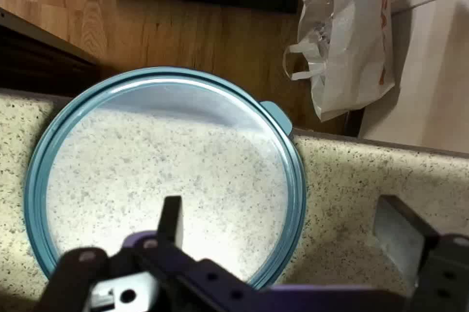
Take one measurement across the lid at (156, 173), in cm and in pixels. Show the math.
Real span ~ 28.9 cm
Endpoints: (30, 166), (304, 183)
Apparent span = sqrt((304 - 30)**2 + (183 - 166)**2) = 275 px
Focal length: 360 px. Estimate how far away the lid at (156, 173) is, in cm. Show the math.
Depth = focal length * real span / apparent span = 360 * 28.9 / 275 = 37.8 cm
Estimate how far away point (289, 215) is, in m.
0.407
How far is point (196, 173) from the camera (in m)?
0.393
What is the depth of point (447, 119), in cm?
84.2
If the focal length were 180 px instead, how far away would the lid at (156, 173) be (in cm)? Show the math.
Depth = focal length * real span / apparent span = 180 * 28.9 / 275 = 18.9 cm
